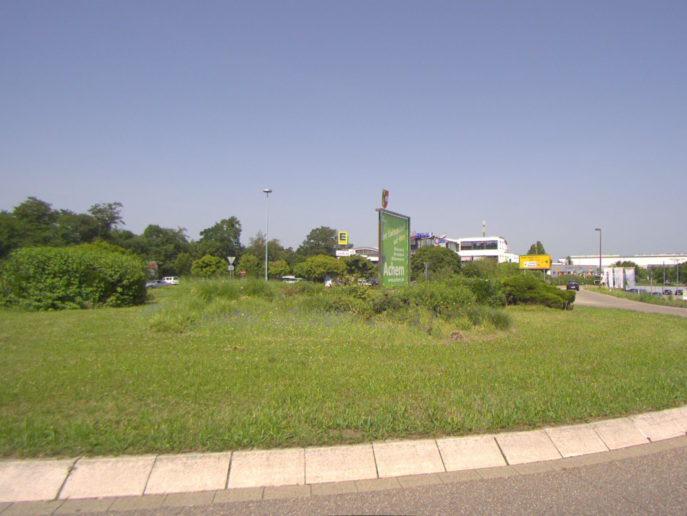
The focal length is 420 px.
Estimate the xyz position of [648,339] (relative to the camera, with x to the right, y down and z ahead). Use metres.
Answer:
(5.77, 1.49, 7.60)

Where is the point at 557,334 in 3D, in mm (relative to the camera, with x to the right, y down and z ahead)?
(4075, 1396, 7777)

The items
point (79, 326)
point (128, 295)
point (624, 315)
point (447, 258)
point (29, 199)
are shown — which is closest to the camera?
point (79, 326)

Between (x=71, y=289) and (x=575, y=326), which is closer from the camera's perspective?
(x=575, y=326)

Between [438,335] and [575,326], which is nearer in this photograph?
[438,335]

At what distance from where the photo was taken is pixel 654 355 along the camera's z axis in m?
6.07

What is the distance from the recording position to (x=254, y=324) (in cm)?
767

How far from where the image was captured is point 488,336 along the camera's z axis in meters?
7.11

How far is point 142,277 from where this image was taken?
14160 mm

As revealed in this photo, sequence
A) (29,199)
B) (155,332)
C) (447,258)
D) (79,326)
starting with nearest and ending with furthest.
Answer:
(155,332) < (79,326) < (447,258) < (29,199)

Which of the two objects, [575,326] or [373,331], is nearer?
[373,331]

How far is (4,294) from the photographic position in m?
12.6

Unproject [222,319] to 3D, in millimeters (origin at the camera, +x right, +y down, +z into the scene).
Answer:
(-2174, 1065, 7845)

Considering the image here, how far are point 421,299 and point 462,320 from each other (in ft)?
5.01

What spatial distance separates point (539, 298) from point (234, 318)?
1229 centimetres

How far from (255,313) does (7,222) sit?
8541 cm

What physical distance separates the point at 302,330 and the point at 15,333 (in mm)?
4609

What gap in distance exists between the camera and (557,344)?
6779 mm

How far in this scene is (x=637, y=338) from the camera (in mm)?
7677

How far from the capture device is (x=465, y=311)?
9165 millimetres

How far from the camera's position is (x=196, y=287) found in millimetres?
10558

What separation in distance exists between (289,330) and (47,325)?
4251 mm

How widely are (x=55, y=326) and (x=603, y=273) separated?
85247 millimetres
